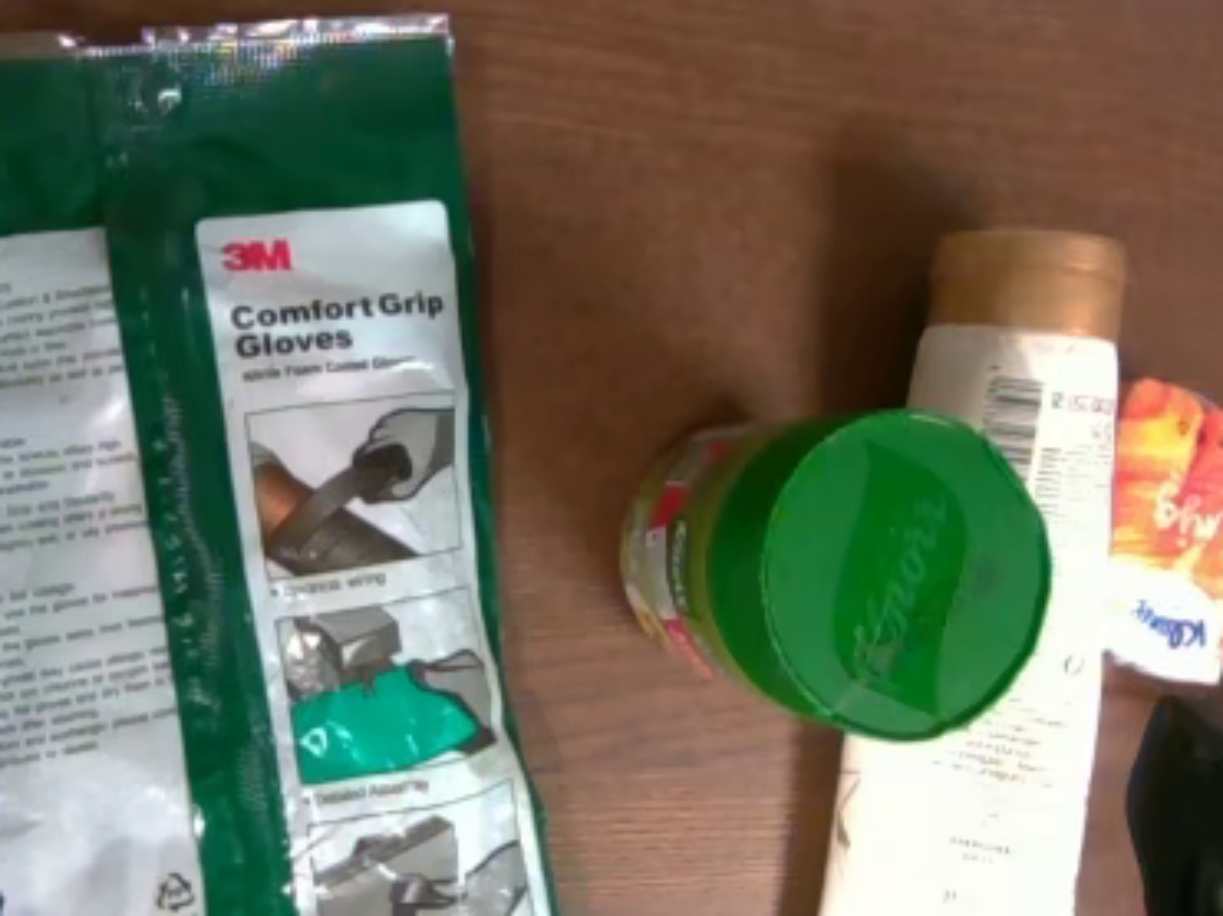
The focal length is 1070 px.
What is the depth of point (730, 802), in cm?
28.7
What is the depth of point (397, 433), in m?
0.26
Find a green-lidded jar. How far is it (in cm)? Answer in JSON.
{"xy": [832, 535], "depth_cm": 20.8}
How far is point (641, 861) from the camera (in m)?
0.28
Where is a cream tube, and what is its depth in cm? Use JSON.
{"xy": [947, 911], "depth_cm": 27.5}
